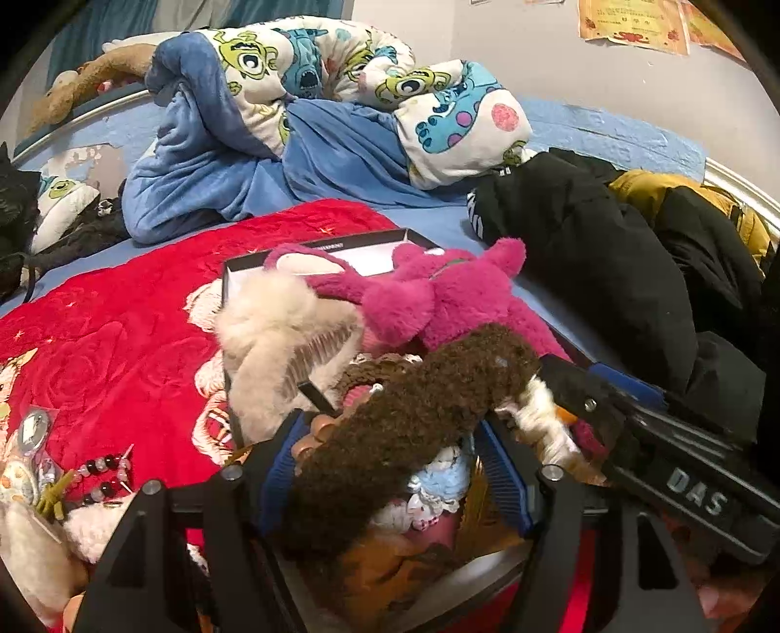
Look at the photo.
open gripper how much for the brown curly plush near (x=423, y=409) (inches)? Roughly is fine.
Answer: 1 in
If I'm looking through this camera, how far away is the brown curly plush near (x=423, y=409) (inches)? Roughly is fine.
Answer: I'd estimate 4 in.
